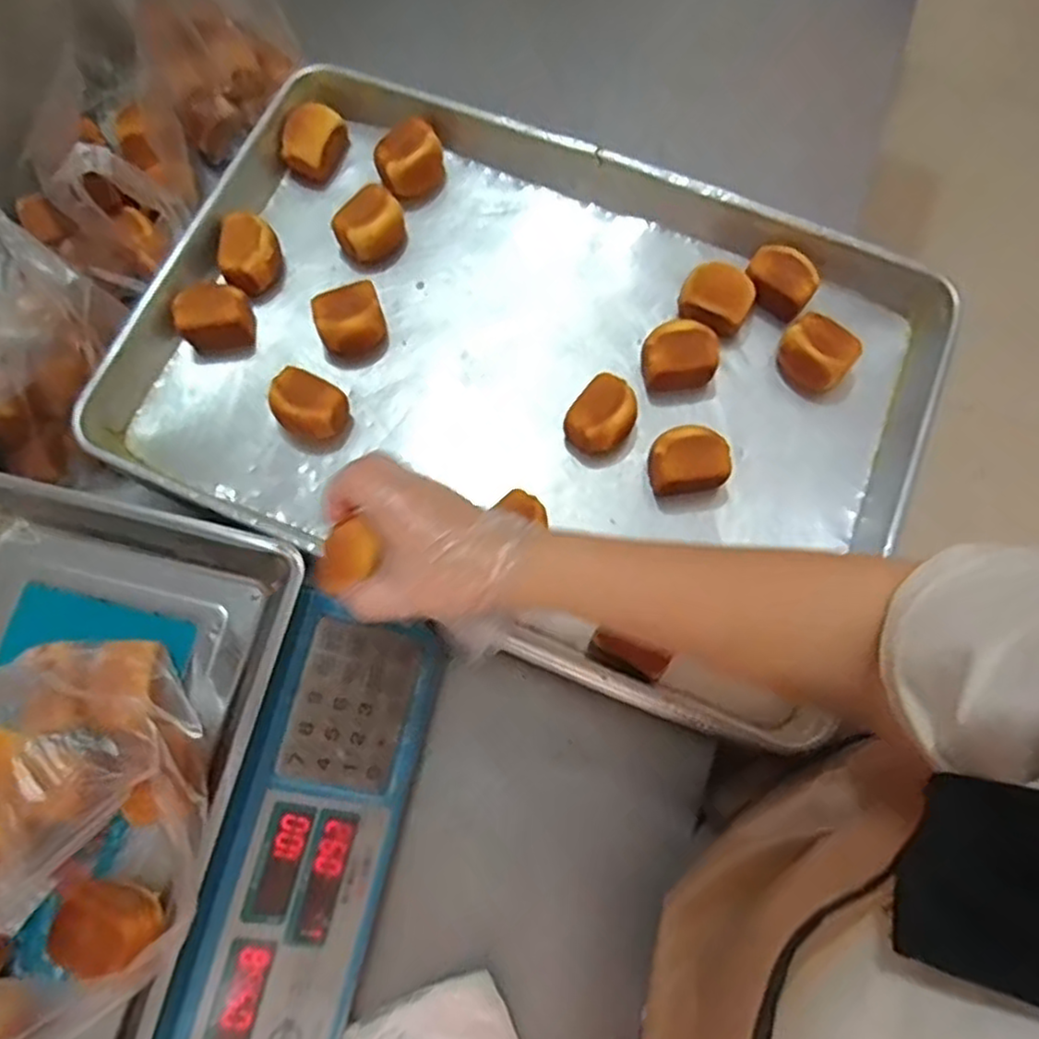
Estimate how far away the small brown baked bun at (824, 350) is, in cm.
58.1
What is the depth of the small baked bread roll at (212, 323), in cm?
59.3
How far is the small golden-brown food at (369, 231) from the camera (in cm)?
62.2
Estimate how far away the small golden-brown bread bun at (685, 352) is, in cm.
58.5
